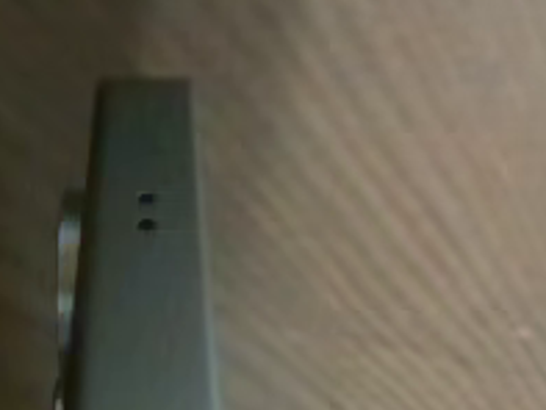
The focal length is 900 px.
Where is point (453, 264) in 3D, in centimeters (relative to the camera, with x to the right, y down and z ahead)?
(3.3, 1.1, 17.3)

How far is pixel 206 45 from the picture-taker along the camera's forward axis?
0.370ft

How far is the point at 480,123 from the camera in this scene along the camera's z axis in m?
0.161

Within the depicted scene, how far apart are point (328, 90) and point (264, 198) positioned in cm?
1.8

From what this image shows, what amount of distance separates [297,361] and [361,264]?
0.063 ft

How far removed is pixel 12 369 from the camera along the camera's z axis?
110 millimetres

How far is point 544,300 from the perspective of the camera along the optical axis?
20.5 cm

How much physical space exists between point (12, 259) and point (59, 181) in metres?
0.011

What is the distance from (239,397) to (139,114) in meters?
0.066

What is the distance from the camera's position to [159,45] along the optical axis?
10.8 cm

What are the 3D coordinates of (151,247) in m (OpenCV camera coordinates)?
(-0.011, 0.004, 0.079)

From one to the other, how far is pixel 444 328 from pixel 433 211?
0.030m

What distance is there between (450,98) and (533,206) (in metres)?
0.043

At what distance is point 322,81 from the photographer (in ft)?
0.425

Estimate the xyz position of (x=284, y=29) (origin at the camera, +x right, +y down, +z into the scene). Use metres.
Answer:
(0.001, -0.023, 0.121)

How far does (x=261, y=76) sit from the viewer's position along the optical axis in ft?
0.397

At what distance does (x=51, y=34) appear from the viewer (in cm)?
9.7

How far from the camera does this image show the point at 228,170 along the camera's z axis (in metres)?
0.123
